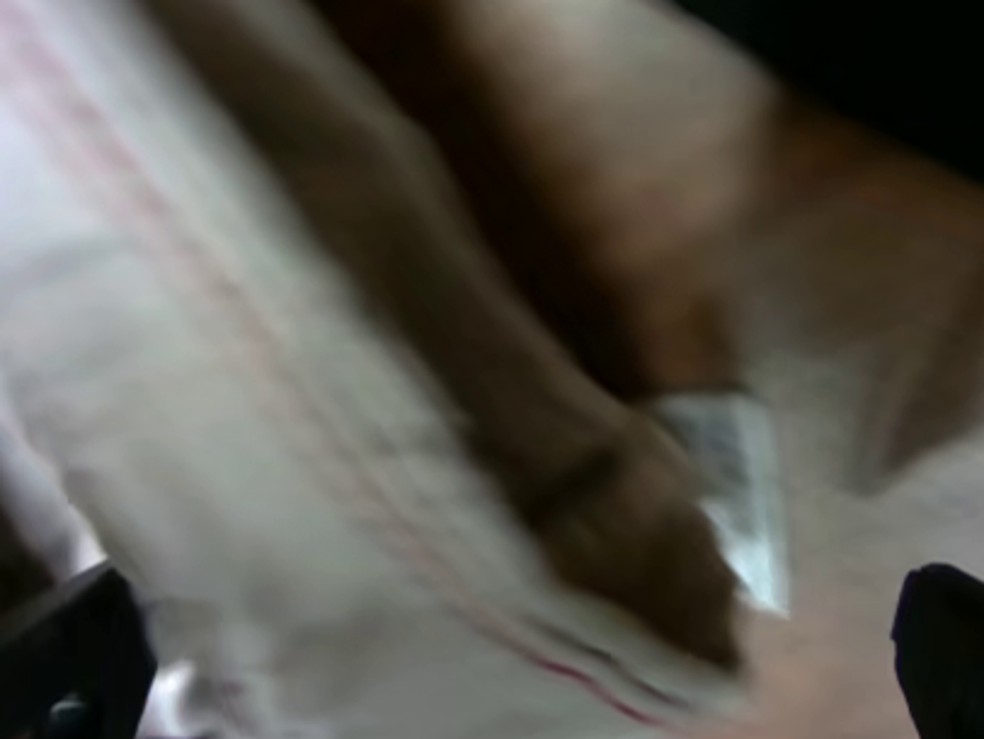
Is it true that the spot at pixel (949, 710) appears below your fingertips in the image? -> Yes.
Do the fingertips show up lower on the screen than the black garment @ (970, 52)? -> Yes.
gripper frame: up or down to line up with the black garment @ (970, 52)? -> Up.
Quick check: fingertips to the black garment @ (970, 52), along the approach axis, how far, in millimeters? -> 13 mm.
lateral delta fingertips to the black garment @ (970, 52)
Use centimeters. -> 4.6 cm to the right.
